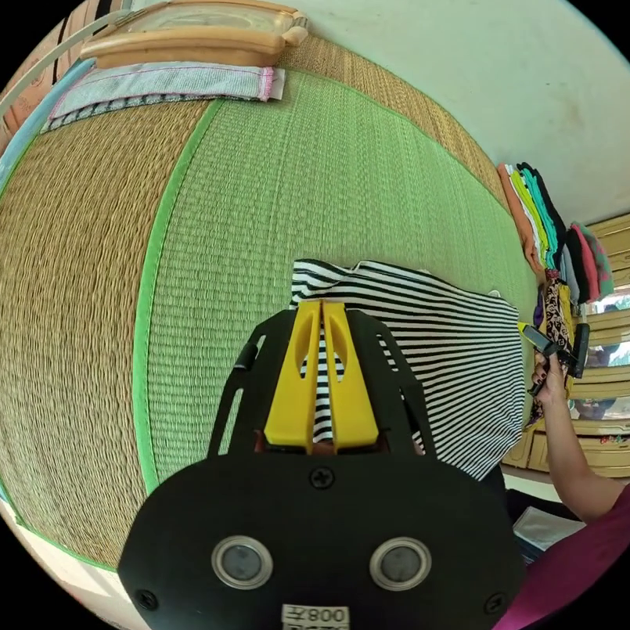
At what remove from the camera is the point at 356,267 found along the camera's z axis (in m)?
0.241

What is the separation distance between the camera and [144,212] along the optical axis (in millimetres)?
166

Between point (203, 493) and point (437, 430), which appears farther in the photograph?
point (437, 430)

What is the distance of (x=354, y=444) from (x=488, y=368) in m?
0.479

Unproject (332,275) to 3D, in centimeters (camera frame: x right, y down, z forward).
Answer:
(1.8, -4.1, 23.0)

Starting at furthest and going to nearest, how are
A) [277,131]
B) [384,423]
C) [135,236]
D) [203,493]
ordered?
[277,131] > [135,236] > [384,423] > [203,493]

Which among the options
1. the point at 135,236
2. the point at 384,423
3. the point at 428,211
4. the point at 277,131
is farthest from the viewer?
the point at 428,211

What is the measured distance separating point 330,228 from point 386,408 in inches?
9.05

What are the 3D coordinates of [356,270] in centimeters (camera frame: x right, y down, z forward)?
(4.6, -5.0, 24.0)

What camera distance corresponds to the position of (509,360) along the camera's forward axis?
426 millimetres

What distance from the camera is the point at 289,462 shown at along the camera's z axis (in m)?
0.051

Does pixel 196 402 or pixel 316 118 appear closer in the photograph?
pixel 196 402

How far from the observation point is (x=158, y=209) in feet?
0.559

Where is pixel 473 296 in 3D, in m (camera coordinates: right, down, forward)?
(0.311, -0.036, 0.366)

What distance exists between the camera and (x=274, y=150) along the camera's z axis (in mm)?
229

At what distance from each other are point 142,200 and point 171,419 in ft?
0.709

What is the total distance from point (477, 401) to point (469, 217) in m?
0.416

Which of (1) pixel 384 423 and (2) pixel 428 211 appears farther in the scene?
(2) pixel 428 211

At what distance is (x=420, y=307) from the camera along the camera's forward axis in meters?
0.284

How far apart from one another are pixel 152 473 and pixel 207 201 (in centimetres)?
27.7

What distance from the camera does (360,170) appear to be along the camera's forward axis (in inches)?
11.32

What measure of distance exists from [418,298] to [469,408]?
0.813 feet

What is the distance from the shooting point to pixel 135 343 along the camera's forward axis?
0.157 meters
